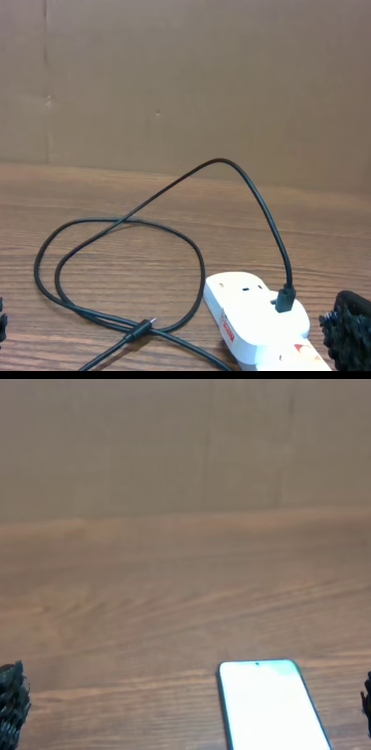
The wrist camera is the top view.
Measure the sideways offset of the socket seen at (257,315) from the jaws. In centimetres, please. Right by 6.9 cm
Homework: in the wrist camera image, how far above or below the gripper axis is the socket seen at (257,315)? In centimetres, please. Down by 13.6 cm
What's the remaining forward stroke to the socket seen at (257,315)? In centimetres, please. 12.8 cm
